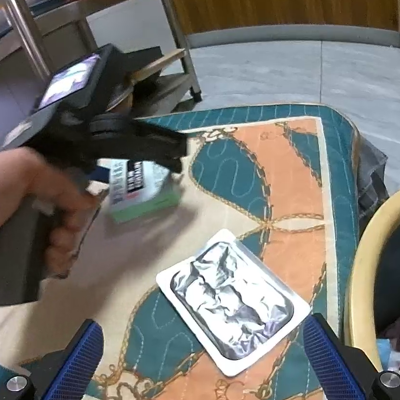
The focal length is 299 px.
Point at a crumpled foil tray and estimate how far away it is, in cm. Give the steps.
Location: (233, 298)
Edge pixels: (191, 330), (270, 271)
Apparent span = sqrt((270 - 191)^2 + (330 - 271)^2) = 99 px
Physical span: about 6.7 cm
Depth = focal length * physical span / apparent span = 299 * 6.7 / 99 = 20.2 cm
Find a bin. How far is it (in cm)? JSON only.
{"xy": [387, 233], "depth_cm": 17.2}
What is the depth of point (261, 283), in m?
0.195
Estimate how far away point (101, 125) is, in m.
0.182
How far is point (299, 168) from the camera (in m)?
0.269
